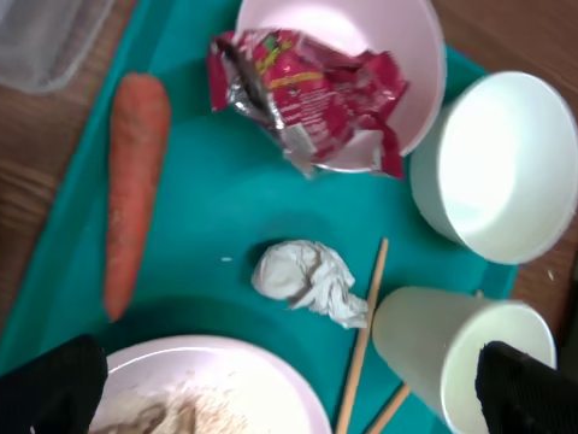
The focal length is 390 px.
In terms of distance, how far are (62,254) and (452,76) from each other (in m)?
0.271

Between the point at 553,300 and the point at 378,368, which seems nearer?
the point at 378,368

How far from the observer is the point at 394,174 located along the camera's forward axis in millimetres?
200

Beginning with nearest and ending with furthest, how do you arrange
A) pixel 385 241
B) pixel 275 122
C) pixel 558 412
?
pixel 558 412 < pixel 275 122 < pixel 385 241

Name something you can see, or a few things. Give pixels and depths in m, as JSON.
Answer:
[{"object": "orange carrot", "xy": [135, 192], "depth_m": 0.199}, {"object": "empty bowl", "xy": [503, 163], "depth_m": 0.285}, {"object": "crumpled tissue", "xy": [310, 276], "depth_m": 0.223}, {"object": "red wrapper", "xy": [310, 89], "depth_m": 0.192}, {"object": "white bowl", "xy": [418, 48], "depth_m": 0.214}]

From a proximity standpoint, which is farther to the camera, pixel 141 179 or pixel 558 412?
pixel 141 179

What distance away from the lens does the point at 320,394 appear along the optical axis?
25.9 cm

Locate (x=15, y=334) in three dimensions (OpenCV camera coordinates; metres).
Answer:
(-0.140, 0.060, 0.199)

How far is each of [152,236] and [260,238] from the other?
6.3cm

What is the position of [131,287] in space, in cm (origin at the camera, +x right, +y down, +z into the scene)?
(-8.4, 3.8, 21.0)

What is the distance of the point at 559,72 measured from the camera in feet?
1.034

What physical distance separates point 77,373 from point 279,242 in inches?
5.90

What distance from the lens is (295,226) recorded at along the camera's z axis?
0.813 feet

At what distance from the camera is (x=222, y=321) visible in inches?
9.32

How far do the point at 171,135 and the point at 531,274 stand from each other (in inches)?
11.77

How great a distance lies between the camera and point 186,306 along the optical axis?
0.754 ft

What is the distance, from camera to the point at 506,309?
0.193 meters

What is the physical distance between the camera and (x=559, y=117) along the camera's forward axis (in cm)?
24.7
